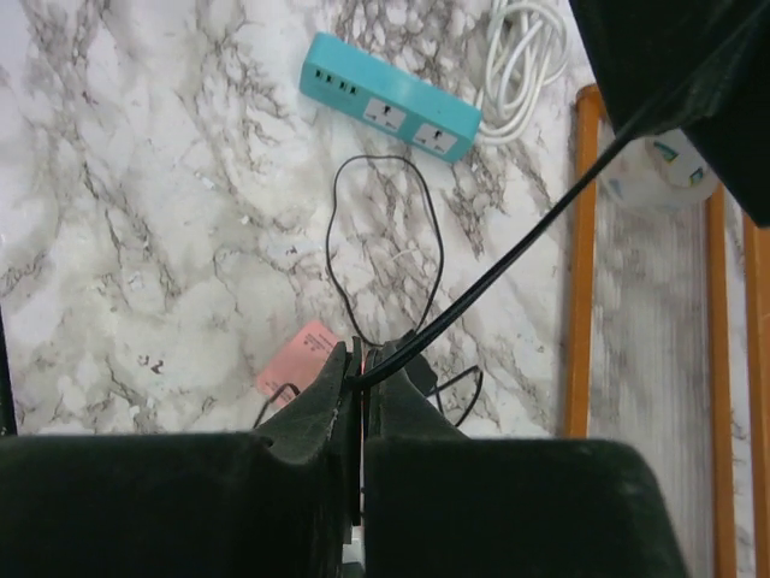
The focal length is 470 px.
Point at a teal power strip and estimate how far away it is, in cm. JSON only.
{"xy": [343, 77], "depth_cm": 38.4}
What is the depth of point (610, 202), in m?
0.491
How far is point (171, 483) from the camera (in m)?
0.032
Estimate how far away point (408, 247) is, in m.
0.424
